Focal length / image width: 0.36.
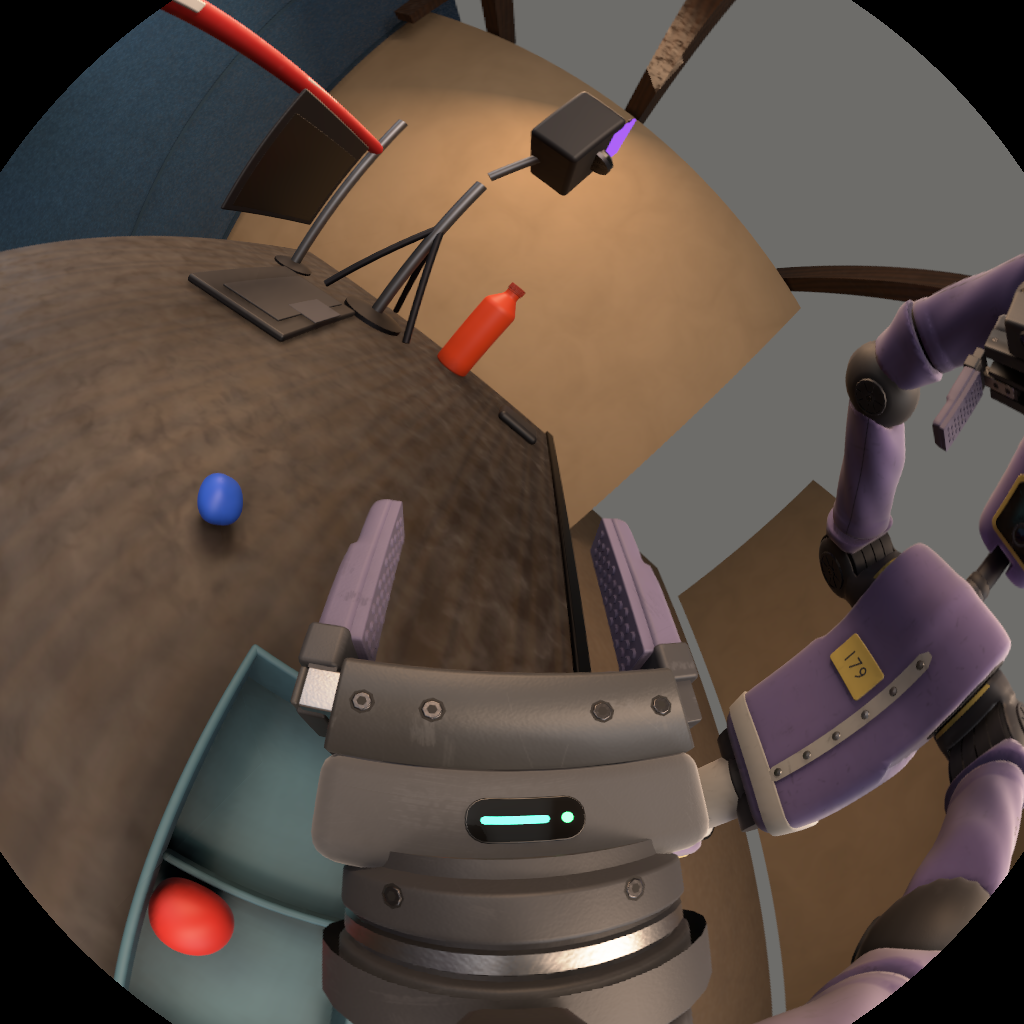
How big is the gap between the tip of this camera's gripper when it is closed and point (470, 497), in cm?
43.0

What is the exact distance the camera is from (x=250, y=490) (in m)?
0.272

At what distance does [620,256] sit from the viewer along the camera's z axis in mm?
1847

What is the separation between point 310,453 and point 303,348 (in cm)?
26.5

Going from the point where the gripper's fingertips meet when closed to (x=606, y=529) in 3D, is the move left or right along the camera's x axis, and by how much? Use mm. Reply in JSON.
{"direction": "right", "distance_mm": 36}

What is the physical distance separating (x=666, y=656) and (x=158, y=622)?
0.270m

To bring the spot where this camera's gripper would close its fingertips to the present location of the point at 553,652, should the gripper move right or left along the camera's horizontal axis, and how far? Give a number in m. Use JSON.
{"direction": "right", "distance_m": 0.055}

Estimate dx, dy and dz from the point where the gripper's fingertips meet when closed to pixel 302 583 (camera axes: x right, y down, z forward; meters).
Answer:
(-0.163, 0.051, 0.128)

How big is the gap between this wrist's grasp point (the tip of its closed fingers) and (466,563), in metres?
0.315

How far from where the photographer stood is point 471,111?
52.74 inches

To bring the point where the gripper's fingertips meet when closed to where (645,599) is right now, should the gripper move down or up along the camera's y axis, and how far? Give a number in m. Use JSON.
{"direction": "down", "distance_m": 0.019}

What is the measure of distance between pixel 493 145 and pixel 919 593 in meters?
2.729

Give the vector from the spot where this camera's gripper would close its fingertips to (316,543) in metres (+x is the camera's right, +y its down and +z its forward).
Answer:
(-0.169, 0.022, 0.165)

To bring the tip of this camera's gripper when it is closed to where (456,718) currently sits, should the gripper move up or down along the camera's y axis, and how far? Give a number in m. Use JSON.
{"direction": "down", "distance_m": 0.031}

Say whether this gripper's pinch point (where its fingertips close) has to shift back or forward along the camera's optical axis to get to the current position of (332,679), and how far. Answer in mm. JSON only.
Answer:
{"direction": "back", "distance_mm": 64}

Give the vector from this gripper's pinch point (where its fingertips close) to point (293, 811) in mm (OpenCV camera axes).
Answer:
(-118, 161, 2)

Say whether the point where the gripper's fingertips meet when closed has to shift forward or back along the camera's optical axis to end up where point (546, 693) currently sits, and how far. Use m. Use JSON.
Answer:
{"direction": "back", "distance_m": 0.066}

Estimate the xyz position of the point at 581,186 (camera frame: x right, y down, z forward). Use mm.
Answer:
(426, -1993, 1621)

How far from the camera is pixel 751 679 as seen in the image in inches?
105.92

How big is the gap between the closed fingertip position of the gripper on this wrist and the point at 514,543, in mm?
425
